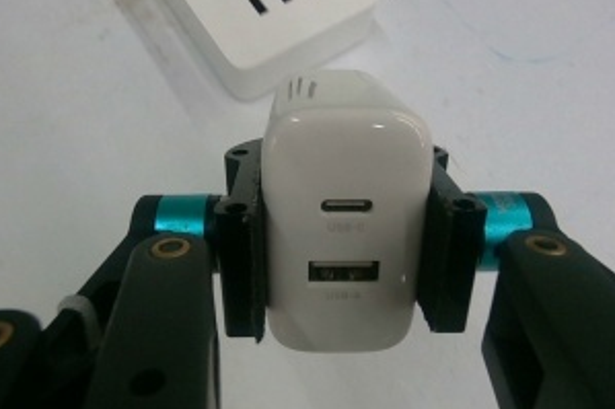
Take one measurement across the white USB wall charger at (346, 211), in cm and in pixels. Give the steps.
Physical size ≈ 3.2 cm
Edges: (266, 211), (424, 211)
Size in pixels = 424 - 266 = 158 px
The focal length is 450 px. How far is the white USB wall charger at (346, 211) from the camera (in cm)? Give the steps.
Distance from the camera = focal length · physical size / size in pixels = 450 · 3.2 / 158 = 9.1 cm
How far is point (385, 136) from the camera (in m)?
0.083
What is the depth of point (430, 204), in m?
0.089
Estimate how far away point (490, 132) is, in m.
0.239
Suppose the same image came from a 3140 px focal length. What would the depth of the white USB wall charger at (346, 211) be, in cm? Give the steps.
Distance from the camera = focal length · physical size / size in pixels = 3140 · 3.2 / 158 = 63.6 cm
